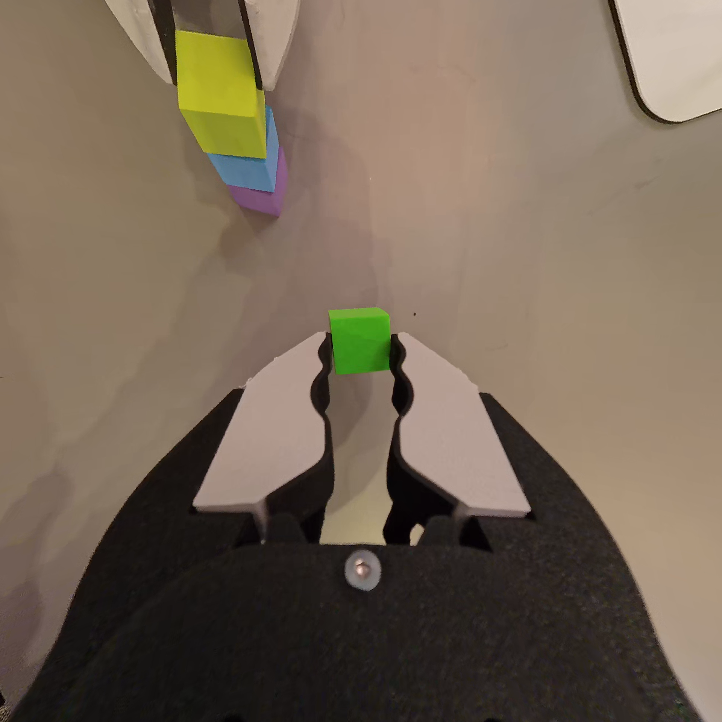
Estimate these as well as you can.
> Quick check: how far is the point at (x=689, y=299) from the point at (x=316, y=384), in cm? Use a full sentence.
The vector from the point at (x=689, y=299) to the point at (x=316, y=384) has a length of 27.8 centimetres.
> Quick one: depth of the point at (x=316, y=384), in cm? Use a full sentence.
From where the picture was taken, the point at (x=316, y=384) is about 9.6 centimetres away.
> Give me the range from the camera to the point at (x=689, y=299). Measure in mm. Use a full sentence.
Looking through the camera, the point at (x=689, y=299) is about 214 millimetres away.
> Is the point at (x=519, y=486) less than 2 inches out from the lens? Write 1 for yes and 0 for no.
0
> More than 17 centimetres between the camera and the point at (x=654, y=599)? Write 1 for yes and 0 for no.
1
